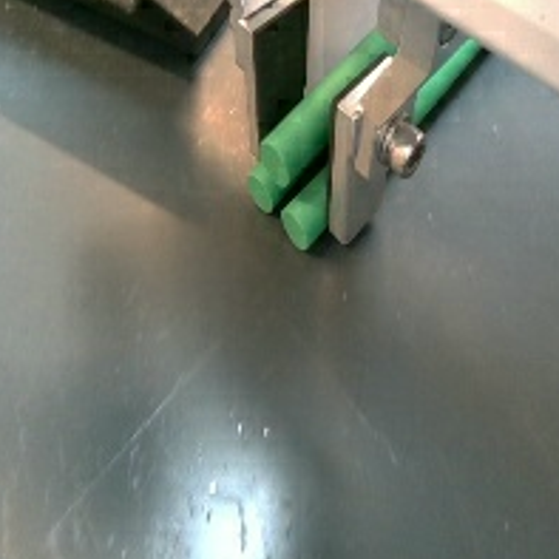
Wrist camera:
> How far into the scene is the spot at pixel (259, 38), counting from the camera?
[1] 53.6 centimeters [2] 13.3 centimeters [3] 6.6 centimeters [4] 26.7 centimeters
2
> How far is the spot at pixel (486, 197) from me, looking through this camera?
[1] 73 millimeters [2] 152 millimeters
2
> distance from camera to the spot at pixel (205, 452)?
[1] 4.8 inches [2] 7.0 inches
1
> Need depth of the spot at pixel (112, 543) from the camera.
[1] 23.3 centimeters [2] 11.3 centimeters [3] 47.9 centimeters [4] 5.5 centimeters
2
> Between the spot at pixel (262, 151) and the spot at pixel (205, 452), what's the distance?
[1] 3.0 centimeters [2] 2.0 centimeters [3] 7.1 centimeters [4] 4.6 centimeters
3
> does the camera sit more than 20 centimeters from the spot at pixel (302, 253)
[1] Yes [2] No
2
